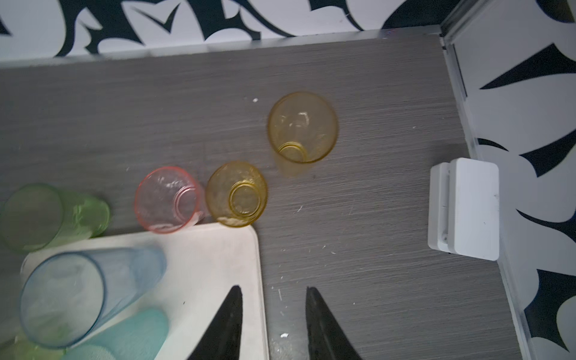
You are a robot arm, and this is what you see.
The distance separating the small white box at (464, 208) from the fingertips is 359mm.
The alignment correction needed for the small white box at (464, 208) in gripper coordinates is 284mm to the right and 87mm down.
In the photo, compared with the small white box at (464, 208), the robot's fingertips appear lower.
